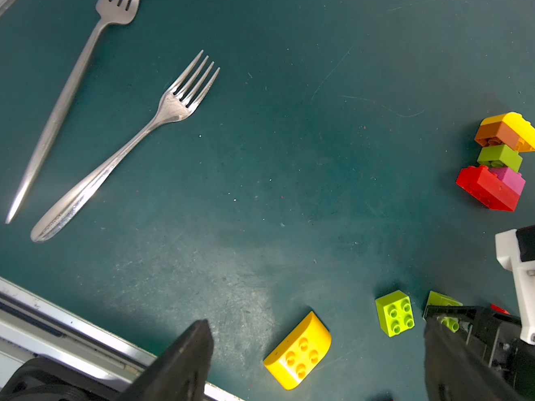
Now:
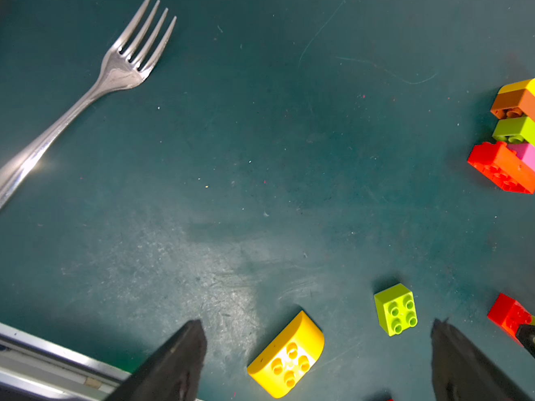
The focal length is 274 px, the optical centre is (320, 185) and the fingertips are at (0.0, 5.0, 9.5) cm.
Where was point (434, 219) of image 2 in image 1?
[427, 232]
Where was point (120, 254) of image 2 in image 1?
[163, 254]
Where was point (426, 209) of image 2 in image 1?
[420, 224]
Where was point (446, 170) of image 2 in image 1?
[437, 190]
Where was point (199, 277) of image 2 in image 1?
[226, 277]
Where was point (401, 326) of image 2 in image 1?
[399, 327]
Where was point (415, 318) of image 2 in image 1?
[412, 321]
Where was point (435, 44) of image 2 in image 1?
[424, 84]
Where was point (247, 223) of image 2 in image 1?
[267, 232]
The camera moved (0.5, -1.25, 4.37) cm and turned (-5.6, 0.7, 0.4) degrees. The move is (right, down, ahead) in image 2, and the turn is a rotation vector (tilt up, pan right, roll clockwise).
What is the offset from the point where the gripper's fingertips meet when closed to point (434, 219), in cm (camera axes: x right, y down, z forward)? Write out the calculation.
Match in image 1: (427, 232)
Lens distortion: small
With the camera's turn undone = (427, 232) rotated by (5.6, -0.7, -0.4) degrees = (422, 204)
Parallax in y = 204 - 219 = -15 px
Pixels from centre = 204 - 185 = 19 px
Depth = (focal length · move down - pixels from centre · move ahead) / parallax = (274 · (-1.25) - 19 · 4.37) / (-15) = (-342.5 - 83.03) / (-15) = -425.53 / (-15) = 28.4 cm
Right of the camera ≈ 11.8 cm
Down from the camera ≈ 3.3 cm
From the fingertips = (right, down, depth) - fingertips = (11.8, 3.3, 28.4) - (0.0, 5.0, 9.5) = (11.8, -1.7, 18.9) cm
If I closed now, would that point be between the fingertips? no
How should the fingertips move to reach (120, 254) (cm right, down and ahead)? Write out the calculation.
Match in image 1: (163, 254)
Lens distortion: small
With the camera's turn undone = (163, 254) rotated by (5.6, -0.7, -0.4) degrees = (162, 228)
Parallax in x = 162 - 120 = 42 px
Pixels from centre = 162 - 320 = -158 px
Depth = (focal length · move right - pixels from centre · move ahead) / parallax = (274 · 0.5 - (-158) · 4.37) / 42 = (137 - (-690.46)) / 42 = 827.46 / 42 = 19.7 cm
Right of the camera ≈ -14.4 cm
Down from the camera ≈ 4.7 cm
From the fingertips = (right, down, depth) - fingertips = (-14.4, 4.7, 19.7) - (0.0, 5.0, 9.5) = (-14.4, -0.3, 10.2) cm
If I closed now, would that point be between the fingertips? no
